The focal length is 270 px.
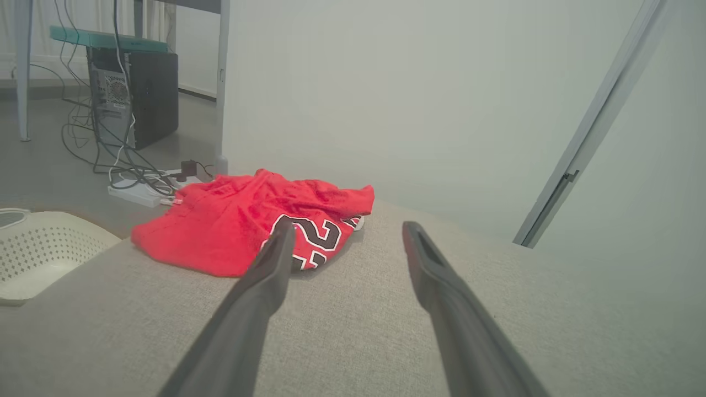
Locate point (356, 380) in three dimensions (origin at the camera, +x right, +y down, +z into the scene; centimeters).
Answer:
(0.3, 13.2, 20.8)

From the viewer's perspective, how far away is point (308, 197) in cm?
34.9

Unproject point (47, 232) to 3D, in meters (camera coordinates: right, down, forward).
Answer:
(-0.733, 0.053, 0.615)

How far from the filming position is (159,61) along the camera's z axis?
1432 millimetres

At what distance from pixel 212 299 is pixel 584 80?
0.86 meters

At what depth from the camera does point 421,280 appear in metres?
0.08

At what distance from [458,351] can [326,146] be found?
31.09 inches

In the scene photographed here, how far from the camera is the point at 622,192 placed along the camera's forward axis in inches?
27.17

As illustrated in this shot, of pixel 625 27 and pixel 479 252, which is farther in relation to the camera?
pixel 625 27

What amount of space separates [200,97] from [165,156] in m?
1.44

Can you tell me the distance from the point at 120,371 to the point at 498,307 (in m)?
0.35

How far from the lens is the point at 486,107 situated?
0.68m

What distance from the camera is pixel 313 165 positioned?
84.3cm

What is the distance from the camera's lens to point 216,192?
0.36 m

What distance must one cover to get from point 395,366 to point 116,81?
166.4 centimetres

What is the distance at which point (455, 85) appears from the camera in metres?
0.68

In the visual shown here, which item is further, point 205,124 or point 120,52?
point 205,124

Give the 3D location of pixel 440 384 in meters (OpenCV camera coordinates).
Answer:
(0.071, 0.141, 0.216)

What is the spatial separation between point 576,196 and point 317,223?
772 millimetres

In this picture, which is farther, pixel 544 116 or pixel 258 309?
pixel 544 116

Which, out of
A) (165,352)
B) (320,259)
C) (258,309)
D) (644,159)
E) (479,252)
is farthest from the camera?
(644,159)

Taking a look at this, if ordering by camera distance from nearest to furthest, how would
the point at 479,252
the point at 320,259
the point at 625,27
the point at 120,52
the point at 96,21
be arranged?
1. the point at 320,259
2. the point at 479,252
3. the point at 625,27
4. the point at 120,52
5. the point at 96,21

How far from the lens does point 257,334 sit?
0.07 meters
